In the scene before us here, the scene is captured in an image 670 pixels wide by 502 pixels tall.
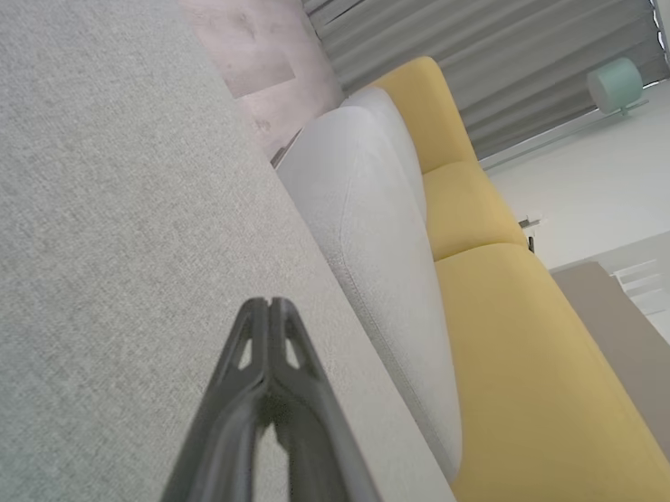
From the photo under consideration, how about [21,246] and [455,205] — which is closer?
[21,246]

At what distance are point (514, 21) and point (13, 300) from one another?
3817 mm

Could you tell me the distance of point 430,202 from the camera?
7.678 ft

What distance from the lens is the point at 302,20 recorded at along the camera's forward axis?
3.08 metres

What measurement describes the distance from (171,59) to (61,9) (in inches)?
3.50

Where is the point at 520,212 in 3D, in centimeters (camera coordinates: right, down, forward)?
(97.9, -20.5, 255.2)

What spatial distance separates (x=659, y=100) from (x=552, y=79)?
0.67m

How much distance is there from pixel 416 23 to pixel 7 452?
3745 millimetres

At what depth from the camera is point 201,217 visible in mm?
226

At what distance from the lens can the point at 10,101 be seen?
0.467 ft

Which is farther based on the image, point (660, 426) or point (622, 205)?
point (622, 205)

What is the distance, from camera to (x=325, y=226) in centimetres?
69.2

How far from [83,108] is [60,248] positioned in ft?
0.24

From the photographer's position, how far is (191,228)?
0.696 ft

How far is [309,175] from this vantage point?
92.5 cm

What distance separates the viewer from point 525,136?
11.838ft

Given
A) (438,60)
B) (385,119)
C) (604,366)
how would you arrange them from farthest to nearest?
(438,60)
(385,119)
(604,366)

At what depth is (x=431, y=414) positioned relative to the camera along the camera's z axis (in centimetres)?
74.2

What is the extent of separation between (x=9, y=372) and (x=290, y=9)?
3.10 meters

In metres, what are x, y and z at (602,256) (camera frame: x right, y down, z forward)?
(1.055, 0.025, 1.918)

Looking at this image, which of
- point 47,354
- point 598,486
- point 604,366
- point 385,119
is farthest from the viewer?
point 385,119

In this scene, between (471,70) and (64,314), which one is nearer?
(64,314)

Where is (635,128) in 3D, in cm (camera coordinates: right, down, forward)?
(175.3, -71.7, 288.3)
